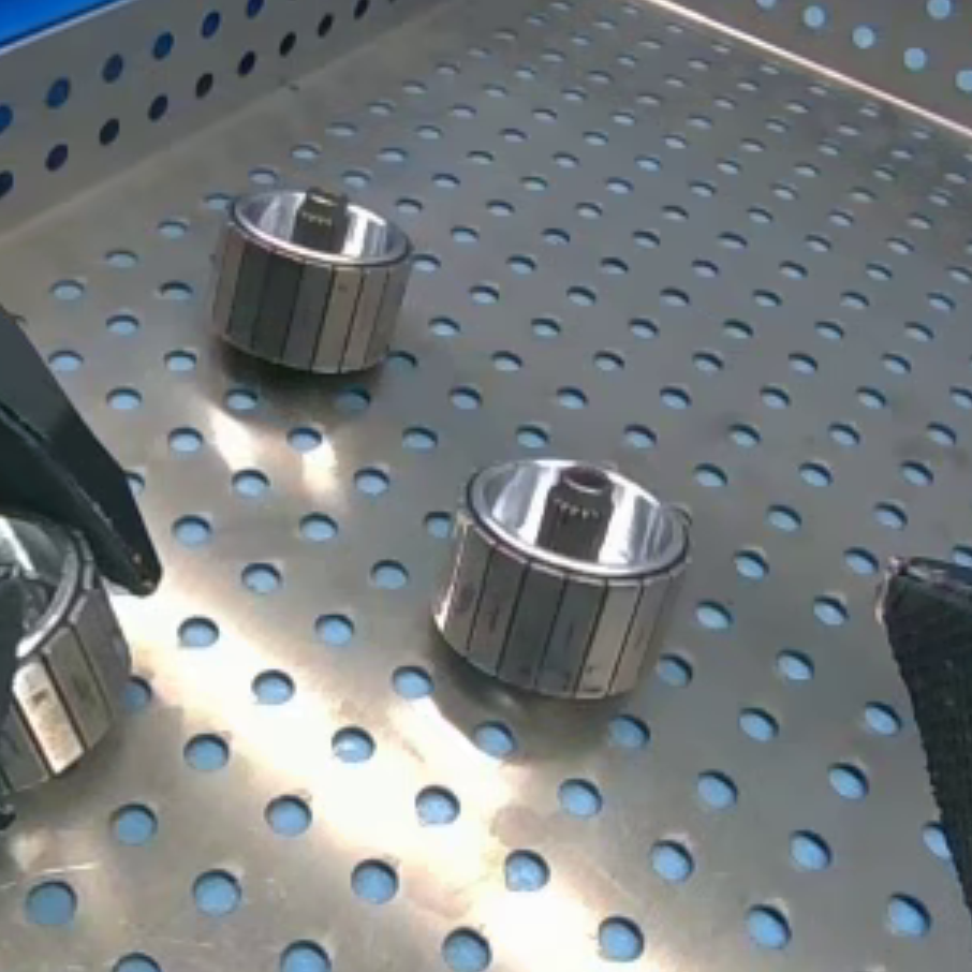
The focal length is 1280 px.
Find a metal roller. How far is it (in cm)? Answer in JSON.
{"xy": [558, 590], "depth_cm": 18.8}
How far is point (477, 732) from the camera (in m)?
0.204
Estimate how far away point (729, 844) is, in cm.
19.4
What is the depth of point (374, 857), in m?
0.185
